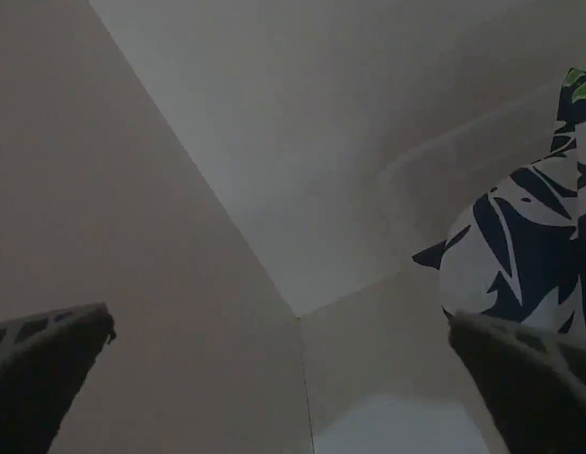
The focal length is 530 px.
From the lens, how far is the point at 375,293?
70.5 cm

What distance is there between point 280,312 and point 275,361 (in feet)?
0.34

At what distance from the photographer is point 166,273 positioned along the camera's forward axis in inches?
16.89

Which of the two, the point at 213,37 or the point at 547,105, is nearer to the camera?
the point at 547,105

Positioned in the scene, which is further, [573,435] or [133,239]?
[133,239]

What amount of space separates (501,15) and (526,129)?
0.16 m

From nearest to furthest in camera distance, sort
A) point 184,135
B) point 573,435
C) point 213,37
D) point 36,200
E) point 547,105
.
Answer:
point 573,435 → point 36,200 → point 547,105 → point 213,37 → point 184,135

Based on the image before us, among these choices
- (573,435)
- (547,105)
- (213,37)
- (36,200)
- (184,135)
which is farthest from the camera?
(184,135)

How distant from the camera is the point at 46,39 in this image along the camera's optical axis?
396 millimetres

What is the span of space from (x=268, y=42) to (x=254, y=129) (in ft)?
0.33

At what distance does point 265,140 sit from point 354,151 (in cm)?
10.7

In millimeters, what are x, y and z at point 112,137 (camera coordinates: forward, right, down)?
(438, -154, -74)

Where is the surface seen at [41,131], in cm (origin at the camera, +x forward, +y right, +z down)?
(34.1, -17.0, -6.3)

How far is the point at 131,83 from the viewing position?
1.728 ft

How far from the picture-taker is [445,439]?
0.50 m

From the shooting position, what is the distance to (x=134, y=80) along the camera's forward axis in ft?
1.76

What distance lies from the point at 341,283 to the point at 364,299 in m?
0.04

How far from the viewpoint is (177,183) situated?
1.753 ft

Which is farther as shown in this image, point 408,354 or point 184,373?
point 408,354

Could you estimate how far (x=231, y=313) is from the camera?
52.0 cm

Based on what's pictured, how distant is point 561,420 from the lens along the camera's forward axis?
8.0 cm

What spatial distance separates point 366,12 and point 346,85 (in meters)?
0.08

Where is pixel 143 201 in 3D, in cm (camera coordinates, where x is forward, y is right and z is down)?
(44.3, -12.7, -2.0)
